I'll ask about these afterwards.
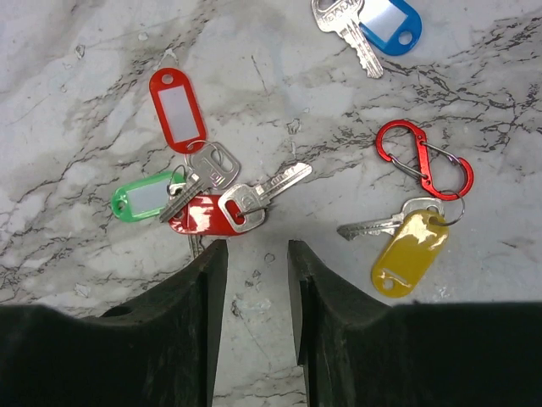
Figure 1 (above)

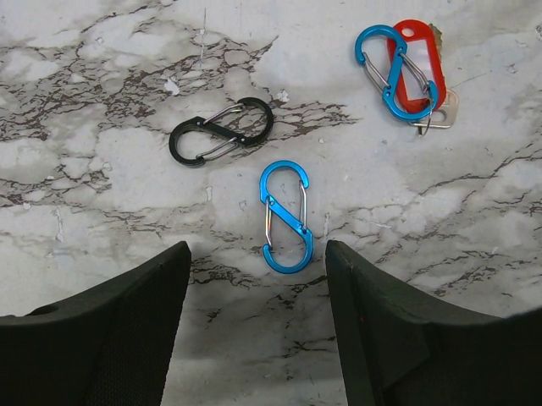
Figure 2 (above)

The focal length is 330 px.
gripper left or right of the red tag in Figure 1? right
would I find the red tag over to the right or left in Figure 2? right
